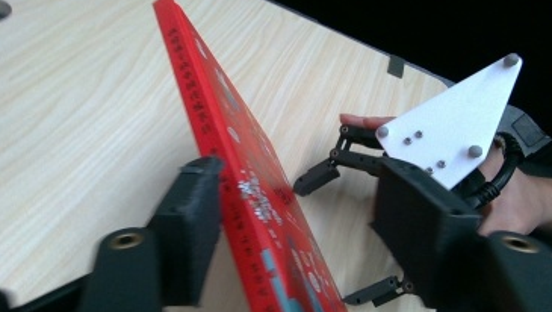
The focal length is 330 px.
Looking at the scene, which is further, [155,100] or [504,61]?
[155,100]

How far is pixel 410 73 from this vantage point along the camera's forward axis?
1.497 ft

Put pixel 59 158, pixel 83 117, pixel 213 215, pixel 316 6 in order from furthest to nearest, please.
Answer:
pixel 316 6, pixel 83 117, pixel 59 158, pixel 213 215

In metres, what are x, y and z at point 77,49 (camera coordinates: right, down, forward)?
(-0.207, -0.111, 0.337)

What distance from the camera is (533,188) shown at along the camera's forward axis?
0.245 metres

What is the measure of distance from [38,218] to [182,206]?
22.3 centimetres

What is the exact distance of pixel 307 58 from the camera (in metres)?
0.421

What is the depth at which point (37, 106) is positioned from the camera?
0.935 ft

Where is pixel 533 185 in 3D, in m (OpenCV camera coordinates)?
(0.193, 0.022, 0.247)

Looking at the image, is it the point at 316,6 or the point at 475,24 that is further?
the point at 316,6

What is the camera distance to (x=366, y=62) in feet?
1.464

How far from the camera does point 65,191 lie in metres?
0.247

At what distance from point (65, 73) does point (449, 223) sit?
0.357 meters

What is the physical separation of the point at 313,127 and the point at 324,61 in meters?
0.121

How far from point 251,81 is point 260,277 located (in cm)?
30.9

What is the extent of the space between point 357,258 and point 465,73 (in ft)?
4.238

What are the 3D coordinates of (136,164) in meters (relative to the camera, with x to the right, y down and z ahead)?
(-0.118, 0.007, 0.276)

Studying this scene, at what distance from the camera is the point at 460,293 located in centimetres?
7.2

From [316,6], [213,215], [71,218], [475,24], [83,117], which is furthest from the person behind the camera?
[316,6]

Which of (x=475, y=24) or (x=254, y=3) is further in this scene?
(x=475, y=24)

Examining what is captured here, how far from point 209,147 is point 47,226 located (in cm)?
18.7

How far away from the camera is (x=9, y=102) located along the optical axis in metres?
0.281

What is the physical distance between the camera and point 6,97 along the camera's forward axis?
11.14 inches
